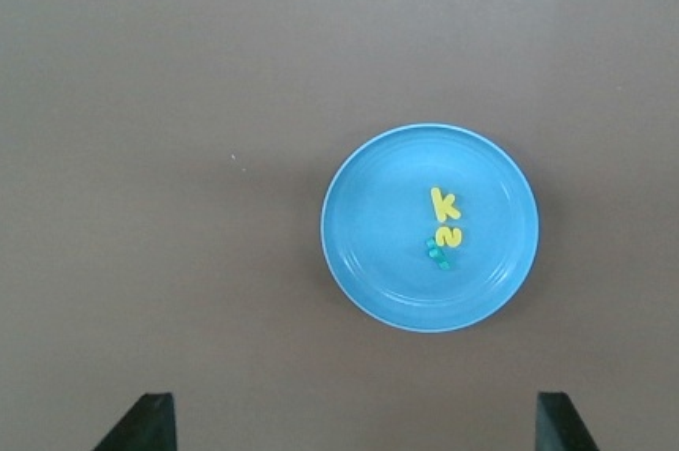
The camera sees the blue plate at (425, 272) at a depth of 58.4 centimetres.
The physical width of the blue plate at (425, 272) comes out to 19.6 centimetres.
